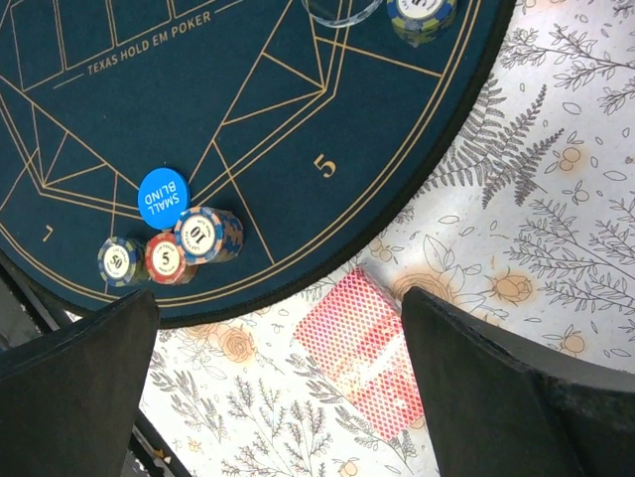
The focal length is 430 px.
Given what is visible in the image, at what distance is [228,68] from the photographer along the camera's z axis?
1.073 feet

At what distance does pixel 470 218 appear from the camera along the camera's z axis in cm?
27.7

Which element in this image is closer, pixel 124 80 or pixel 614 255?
pixel 614 255

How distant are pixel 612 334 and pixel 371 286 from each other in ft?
0.445

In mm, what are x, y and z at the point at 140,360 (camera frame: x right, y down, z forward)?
(-54, 37, 127)

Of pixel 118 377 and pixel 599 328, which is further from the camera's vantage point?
pixel 599 328

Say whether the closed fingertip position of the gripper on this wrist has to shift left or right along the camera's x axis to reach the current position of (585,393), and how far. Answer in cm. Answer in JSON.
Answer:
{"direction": "right", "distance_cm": 5.1}

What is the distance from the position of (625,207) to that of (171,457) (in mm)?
380

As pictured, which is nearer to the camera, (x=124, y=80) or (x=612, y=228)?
(x=612, y=228)

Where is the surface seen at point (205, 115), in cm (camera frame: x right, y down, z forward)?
(-8.9, -9.7, 33.4)

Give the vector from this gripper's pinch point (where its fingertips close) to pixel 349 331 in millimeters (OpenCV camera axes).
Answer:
(34, 40, 133)

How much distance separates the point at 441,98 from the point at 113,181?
273 mm

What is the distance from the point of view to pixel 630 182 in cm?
25.1

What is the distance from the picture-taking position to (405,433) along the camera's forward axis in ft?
0.953

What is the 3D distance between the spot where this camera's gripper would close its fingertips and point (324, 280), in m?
0.161

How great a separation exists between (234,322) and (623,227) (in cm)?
25.8

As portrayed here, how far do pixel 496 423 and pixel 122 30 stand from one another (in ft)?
1.329

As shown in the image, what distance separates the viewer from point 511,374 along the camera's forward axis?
0.081 meters

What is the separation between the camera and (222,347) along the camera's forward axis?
33.4 centimetres

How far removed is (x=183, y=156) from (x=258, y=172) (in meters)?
0.070

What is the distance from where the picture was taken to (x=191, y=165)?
0.338 m

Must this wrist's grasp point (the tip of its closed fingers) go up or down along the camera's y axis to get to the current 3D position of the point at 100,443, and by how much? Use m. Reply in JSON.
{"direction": "down", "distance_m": 0.030}

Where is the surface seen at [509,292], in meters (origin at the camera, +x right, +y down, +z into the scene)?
(0.116, 0.033, 0.270)

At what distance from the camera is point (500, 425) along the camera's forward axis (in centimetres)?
8.5

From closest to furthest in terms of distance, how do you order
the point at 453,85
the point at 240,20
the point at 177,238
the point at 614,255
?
the point at 614,255 < the point at 453,85 < the point at 177,238 < the point at 240,20

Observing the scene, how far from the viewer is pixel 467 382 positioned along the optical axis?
3.93 inches

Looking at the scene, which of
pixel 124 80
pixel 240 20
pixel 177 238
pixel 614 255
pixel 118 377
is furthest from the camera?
pixel 124 80
